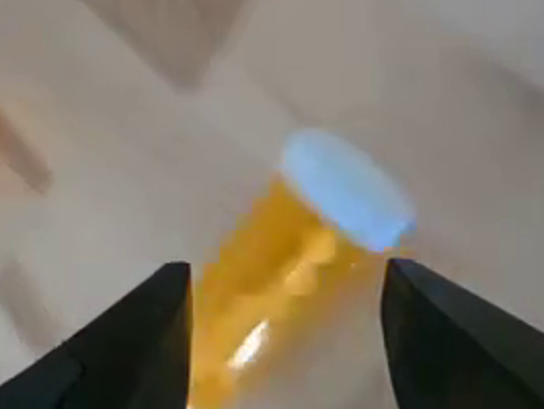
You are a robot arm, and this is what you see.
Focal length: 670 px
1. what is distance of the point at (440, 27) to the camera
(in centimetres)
The camera is 13.3 cm from the point at (440, 27).
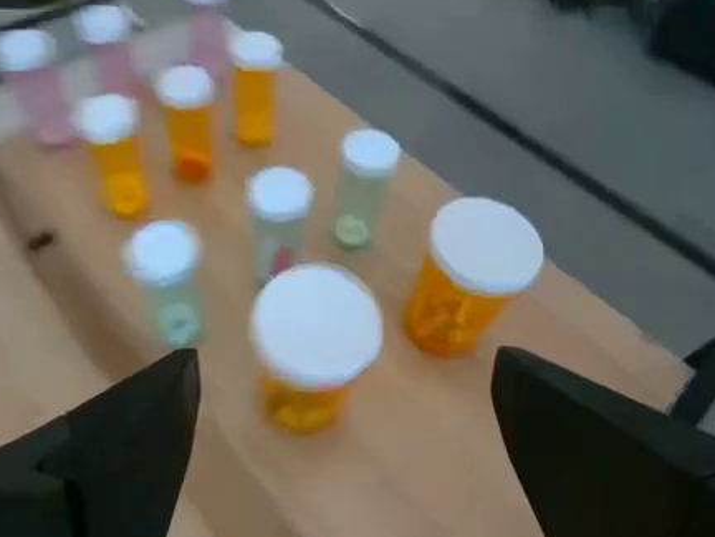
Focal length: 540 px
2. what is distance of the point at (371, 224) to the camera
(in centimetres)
The camera is 27.8 cm from the point at (371, 224).
